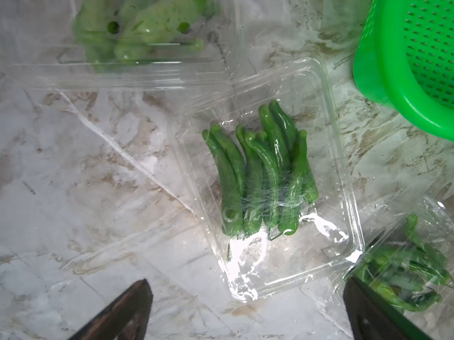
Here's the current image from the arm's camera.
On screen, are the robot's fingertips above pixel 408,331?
yes
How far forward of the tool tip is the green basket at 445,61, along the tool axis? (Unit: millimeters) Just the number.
175
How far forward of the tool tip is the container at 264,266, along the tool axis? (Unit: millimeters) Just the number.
109
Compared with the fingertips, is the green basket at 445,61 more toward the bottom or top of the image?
top
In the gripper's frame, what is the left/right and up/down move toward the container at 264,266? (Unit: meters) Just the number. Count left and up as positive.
-0.020, -0.116
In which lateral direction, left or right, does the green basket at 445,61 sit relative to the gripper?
right
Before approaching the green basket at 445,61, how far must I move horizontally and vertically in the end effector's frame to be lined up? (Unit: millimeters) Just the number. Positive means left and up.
-207, 95
